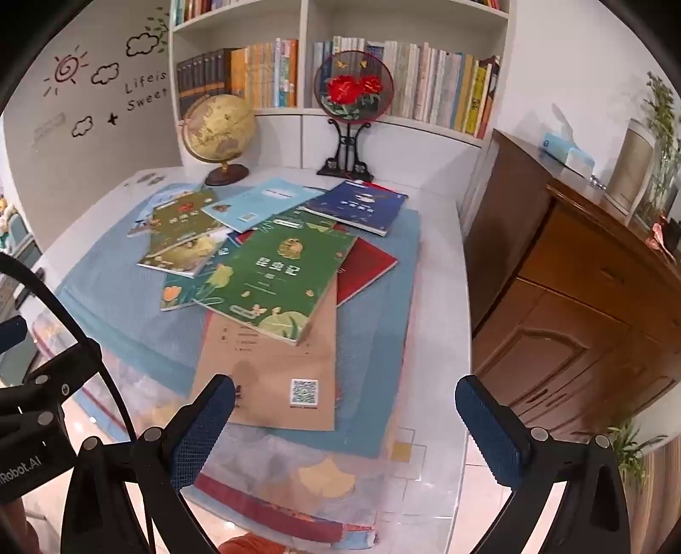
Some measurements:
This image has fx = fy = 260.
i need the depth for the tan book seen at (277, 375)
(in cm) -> 27.4cm
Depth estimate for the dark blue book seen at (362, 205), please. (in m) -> 0.524m
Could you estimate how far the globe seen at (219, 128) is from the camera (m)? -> 0.475m
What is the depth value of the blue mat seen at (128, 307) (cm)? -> 32.1cm
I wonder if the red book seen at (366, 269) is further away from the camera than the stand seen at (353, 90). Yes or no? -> no
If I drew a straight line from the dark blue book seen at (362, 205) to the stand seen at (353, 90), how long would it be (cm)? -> 30.4cm
